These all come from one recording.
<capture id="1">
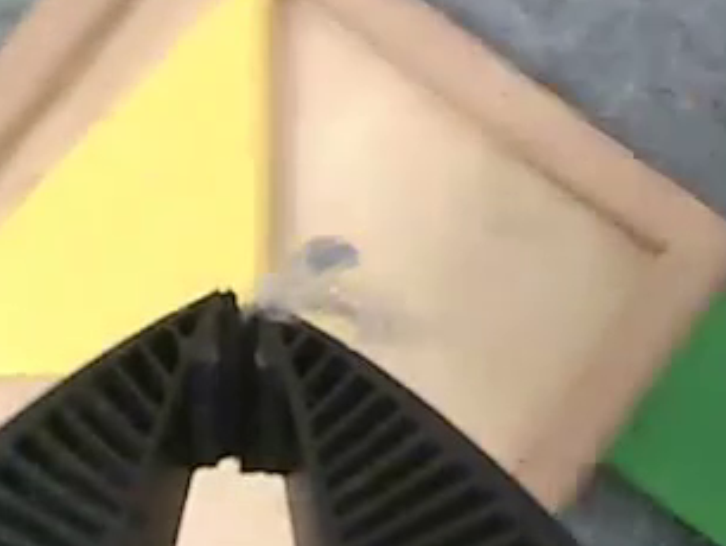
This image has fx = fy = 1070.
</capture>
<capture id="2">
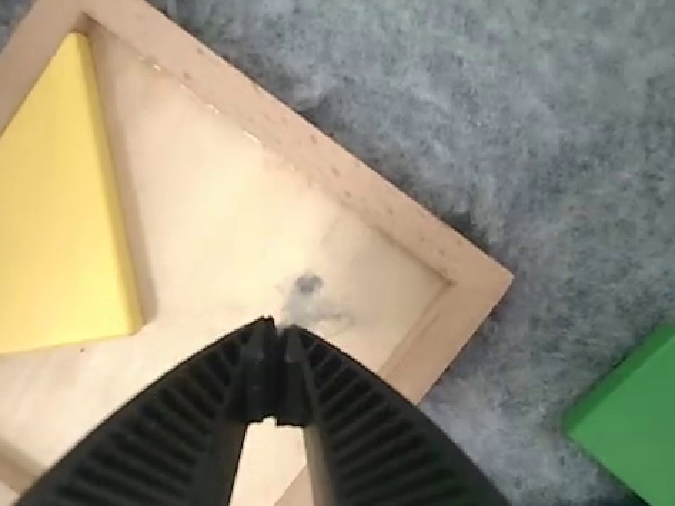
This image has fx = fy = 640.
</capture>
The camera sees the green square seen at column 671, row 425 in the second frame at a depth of 154 mm.
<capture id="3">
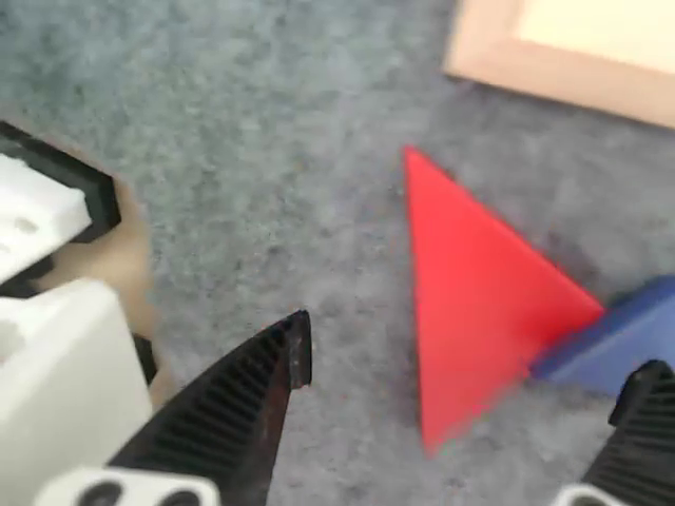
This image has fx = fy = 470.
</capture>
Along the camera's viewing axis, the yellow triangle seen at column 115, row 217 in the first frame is 192 mm out.
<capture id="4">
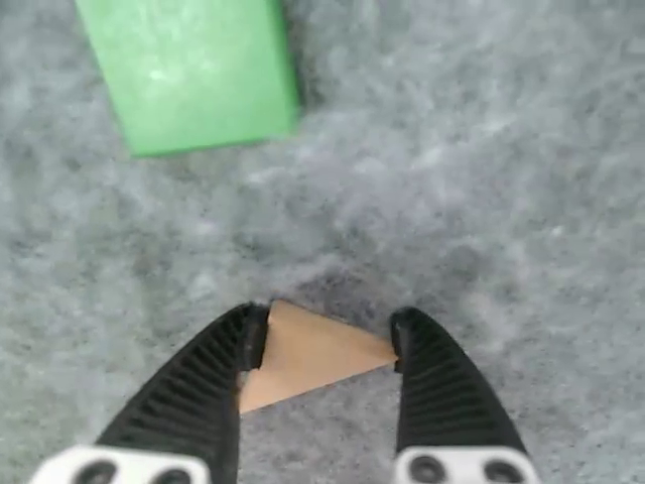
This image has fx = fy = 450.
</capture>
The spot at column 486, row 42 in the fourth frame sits 94 mm from the camera.
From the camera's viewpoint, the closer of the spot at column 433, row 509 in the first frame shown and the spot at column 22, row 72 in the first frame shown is the spot at column 433, row 509 in the first frame shown.
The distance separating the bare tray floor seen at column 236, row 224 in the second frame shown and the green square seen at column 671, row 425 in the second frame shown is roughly 112 mm.
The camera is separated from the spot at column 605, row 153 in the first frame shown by 186 mm.
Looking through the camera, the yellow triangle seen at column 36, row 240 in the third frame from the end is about 143 mm away.
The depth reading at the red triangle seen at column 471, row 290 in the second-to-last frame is 132 mm.
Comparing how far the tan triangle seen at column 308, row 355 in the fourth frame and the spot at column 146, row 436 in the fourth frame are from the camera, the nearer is the spot at column 146, row 436 in the fourth frame.
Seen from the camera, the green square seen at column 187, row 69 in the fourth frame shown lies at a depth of 85 mm.
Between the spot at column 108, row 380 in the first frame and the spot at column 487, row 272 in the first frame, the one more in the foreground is the spot at column 108, row 380 in the first frame.
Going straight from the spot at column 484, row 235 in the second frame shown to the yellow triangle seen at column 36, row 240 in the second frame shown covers 103 mm.
